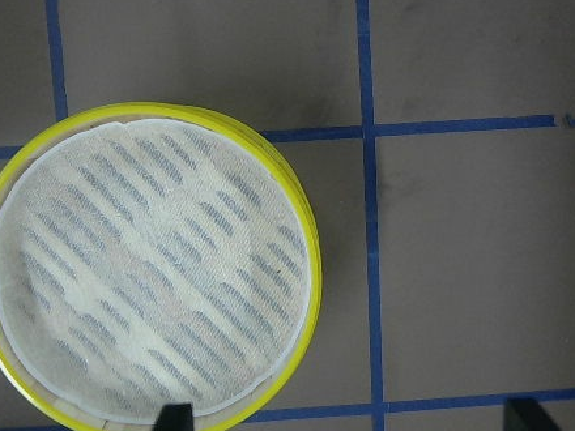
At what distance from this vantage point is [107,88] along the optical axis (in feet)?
1.576

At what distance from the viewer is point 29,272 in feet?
1.362

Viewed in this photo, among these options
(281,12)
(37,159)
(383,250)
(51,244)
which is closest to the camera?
(37,159)

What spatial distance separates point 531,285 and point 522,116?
0.143 m

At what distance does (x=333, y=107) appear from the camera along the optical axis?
484mm

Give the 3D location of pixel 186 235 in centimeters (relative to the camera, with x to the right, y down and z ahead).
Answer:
(-7.0, 1.4, 41.9)

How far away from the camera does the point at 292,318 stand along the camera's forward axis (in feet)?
1.391

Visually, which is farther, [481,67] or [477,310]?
[477,310]

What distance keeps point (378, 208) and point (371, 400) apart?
0.549 ft

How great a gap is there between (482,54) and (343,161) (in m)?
0.142

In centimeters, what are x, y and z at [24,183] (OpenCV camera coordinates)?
(-16.9, -2.1, 39.3)

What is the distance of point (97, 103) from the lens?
1.582 feet

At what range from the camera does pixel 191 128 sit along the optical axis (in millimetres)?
396

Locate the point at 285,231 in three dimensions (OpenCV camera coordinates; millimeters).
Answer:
(-1, 11, 417)

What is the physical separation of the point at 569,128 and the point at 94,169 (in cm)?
37.2

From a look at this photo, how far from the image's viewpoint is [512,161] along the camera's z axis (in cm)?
49.3

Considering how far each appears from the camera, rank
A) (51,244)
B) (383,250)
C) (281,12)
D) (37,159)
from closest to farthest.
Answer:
(37,159)
(51,244)
(281,12)
(383,250)

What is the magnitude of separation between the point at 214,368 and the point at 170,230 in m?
0.103

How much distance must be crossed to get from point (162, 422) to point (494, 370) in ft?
1.447

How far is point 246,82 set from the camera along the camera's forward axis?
1.577 ft

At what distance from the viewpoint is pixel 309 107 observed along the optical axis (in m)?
0.484

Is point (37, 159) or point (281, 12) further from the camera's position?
point (281, 12)
